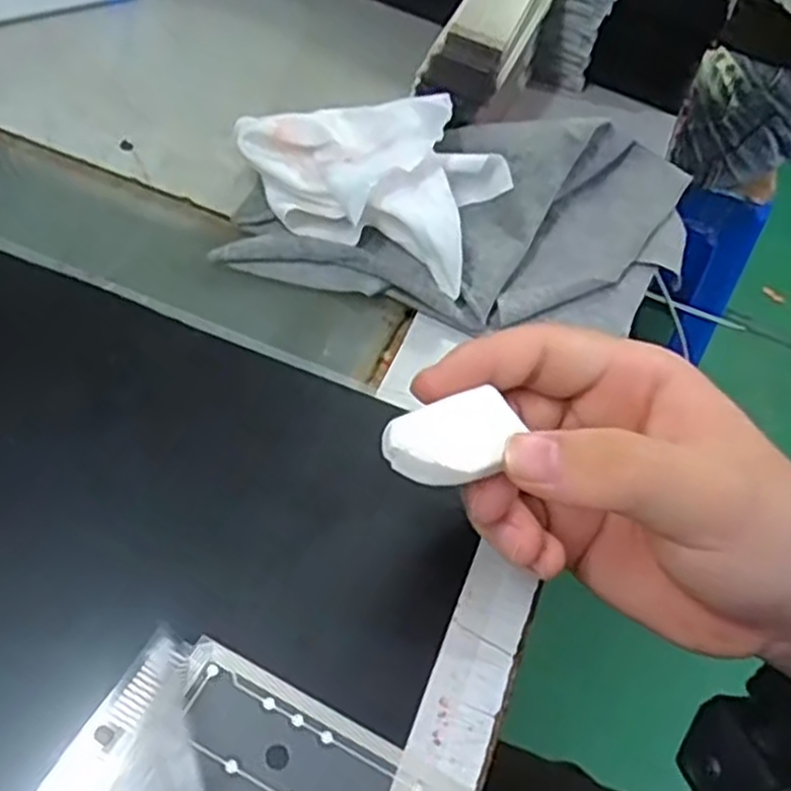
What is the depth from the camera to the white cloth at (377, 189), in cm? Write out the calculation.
Opposite edges: (250, 164), (509, 166)
Real size across the line of sight ≈ 11.4 cm
Size in pixels = √((509 − 250)² + (166 − 164)²) = 259 px
Focal length ≈ 780 px
Distance = focal length × real size ÷ size in pixels = 780 × 11.4 ÷ 259 = 34.3 cm
